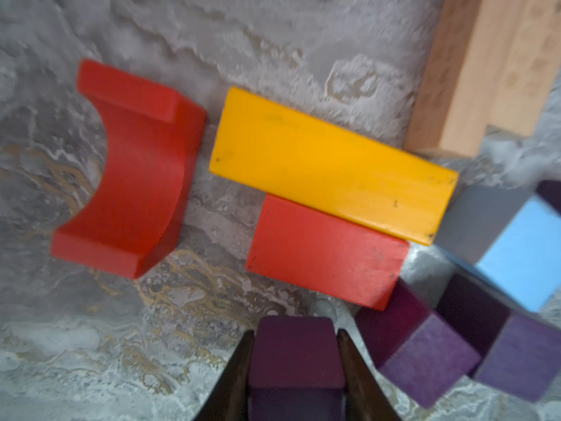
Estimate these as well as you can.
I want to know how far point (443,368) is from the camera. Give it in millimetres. 83 mm
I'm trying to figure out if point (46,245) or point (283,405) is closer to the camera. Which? point (283,405)
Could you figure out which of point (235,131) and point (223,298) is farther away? point (223,298)
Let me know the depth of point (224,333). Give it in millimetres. 116 mm
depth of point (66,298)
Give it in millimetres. 114 mm
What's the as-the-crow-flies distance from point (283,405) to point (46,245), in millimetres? 117 mm
